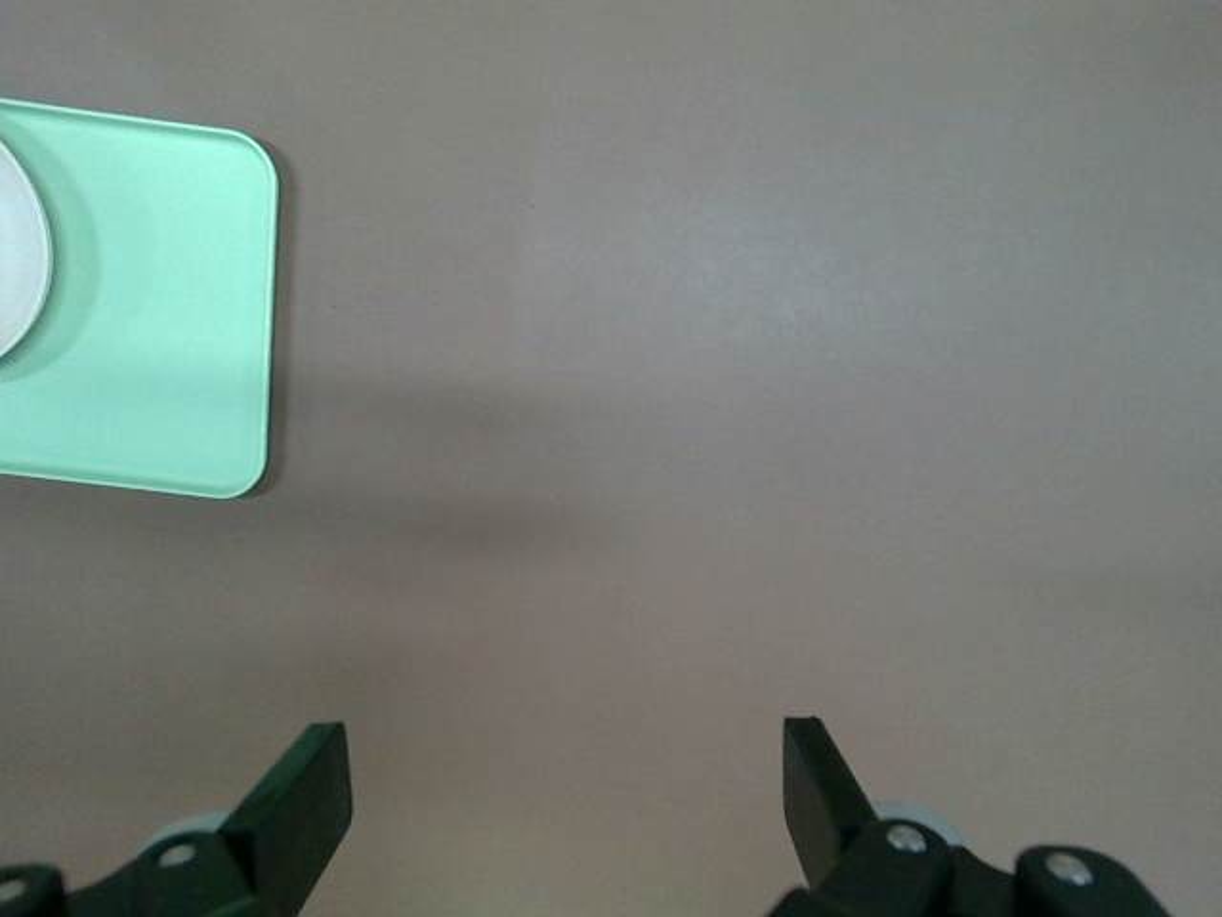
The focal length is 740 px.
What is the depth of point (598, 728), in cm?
60.1
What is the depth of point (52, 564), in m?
0.574
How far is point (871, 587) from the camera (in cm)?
58.1
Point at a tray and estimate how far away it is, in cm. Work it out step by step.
Pixel: (138, 381)
Edge pixels: (127, 487), (140, 118)
Apparent size = √((140 − 127)² + (487 − 118)²) = 369 px
Actual size ≈ 26.8 cm
Depth = focal length × actual size / apparent size = 740 × 26.8 / 369 = 53.7 cm
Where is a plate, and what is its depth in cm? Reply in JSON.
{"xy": [14, 258], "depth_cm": 52.9}
